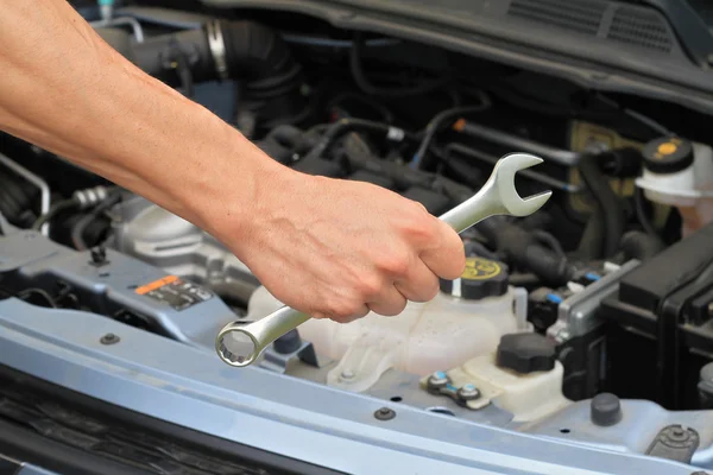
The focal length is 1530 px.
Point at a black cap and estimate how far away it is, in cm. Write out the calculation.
Position in the image: (479, 279)
Opposite edges: (441, 287), (506, 273)
Apparent size = √((506 − 441)² + (287 − 273)²) = 66 px
True size ≈ 6.0 cm
Distance = focal length × true size / apparent size = 1530 × 6.0 / 66 = 139.1 cm
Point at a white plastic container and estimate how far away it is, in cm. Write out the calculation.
Position in the image: (409, 335)
Opposite edges: (250, 318), (528, 325)
Apparent size = √((528 − 250)² + (325 − 318)²) = 278 px
True size ≈ 24.7 cm
Distance = focal length × true size / apparent size = 1530 × 24.7 / 278 = 135.9 cm
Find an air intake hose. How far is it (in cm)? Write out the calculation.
Position in the image: (220, 61)
Opposite edges: (99, 32), (301, 75)
Apparent size = √((301 − 99)² + (75 − 32)²) = 207 px
True size ≈ 24.5 cm
Distance = focal length × true size / apparent size = 1530 × 24.5 / 207 = 181.1 cm
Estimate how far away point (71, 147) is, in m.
1.069
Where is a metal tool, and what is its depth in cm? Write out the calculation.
Position in the image: (455, 217)
Opposite edges: (220, 358), (541, 160)
Apparent size = √((541 − 220)² + (358 − 160)²) = 377 px
True size ≈ 27.0 cm
Distance = focal length × true size / apparent size = 1530 × 27.0 / 377 = 109.6 cm
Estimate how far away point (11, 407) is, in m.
1.350
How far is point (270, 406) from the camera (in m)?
1.237
